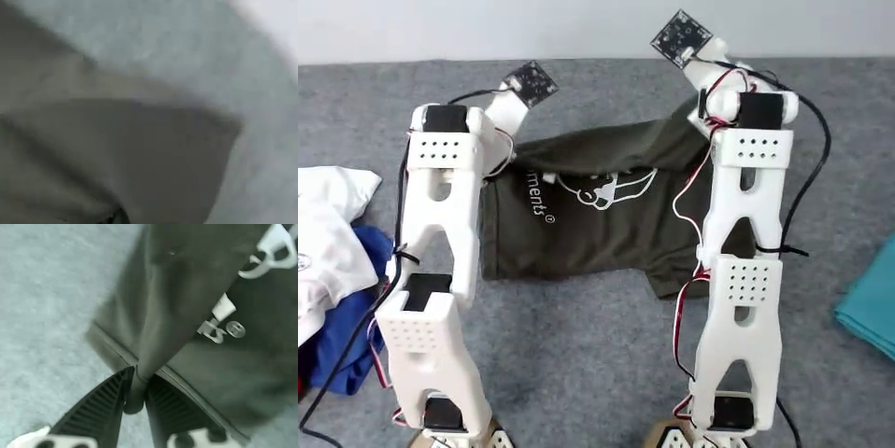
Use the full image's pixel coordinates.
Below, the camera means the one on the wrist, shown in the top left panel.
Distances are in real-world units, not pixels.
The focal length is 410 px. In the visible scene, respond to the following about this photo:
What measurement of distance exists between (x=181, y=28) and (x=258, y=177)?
0.382 ft

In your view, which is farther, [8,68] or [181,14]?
[181,14]

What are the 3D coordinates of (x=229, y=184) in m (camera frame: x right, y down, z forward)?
(0.055, 0.050, 0.277)

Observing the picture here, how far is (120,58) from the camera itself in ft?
0.830

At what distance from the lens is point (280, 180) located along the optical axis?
29.8cm

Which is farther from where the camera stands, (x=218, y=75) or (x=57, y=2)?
(x=218, y=75)

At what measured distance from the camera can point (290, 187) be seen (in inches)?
11.85

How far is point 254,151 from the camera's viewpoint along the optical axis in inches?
11.41

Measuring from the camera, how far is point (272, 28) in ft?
1.013

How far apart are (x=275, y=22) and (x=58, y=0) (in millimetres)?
156

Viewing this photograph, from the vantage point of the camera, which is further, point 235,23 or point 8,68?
point 235,23

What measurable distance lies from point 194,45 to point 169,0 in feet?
0.107

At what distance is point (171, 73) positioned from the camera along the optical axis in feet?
0.878

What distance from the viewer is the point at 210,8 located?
11.30 inches

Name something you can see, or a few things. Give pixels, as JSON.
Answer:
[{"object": "shirt", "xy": [48, 157]}]

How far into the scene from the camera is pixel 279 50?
0.311 meters

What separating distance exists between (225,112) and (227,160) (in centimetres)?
3.5

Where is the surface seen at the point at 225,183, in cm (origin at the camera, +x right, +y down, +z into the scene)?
(5.2, 4.8, 27.5)
